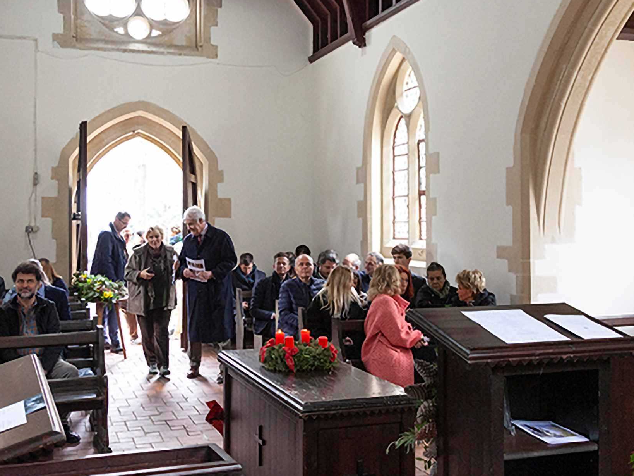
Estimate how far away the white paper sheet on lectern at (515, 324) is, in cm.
235.4
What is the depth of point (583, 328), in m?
2.393
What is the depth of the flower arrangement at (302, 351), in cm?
399.6
